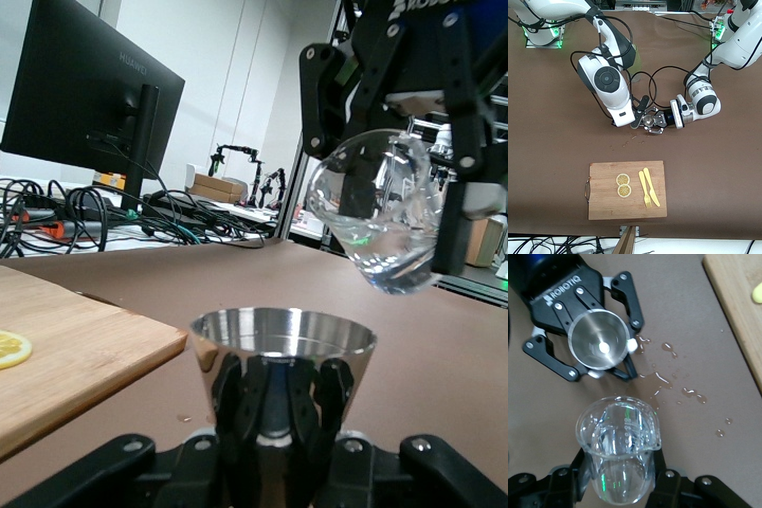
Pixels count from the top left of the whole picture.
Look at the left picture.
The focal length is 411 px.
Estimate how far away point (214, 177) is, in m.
2.87
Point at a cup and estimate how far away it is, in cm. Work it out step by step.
Pixel: (382, 216)
Edge pixels: (339, 145), (433, 257)
Apparent size = √((433 - 339)² + (257 - 145)²) = 146 px
True size ≈ 7.4 cm
Depth = focal length · true size / apparent size = 411 · 7.4 / 146 = 20.8 cm
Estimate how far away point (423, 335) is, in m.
0.70
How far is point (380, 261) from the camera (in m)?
0.20
